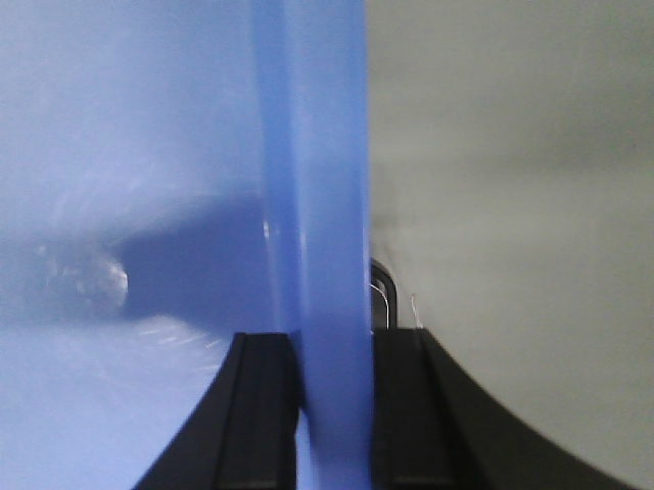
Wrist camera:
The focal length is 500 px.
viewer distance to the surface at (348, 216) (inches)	3.9
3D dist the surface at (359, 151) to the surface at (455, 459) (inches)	2.2
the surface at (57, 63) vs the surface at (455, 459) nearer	surface at (455, 459)
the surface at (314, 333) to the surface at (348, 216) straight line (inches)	0.9
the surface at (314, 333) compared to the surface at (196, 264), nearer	surface at (314, 333)
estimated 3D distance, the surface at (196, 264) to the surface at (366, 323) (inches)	2.6
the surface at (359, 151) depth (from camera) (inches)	3.9
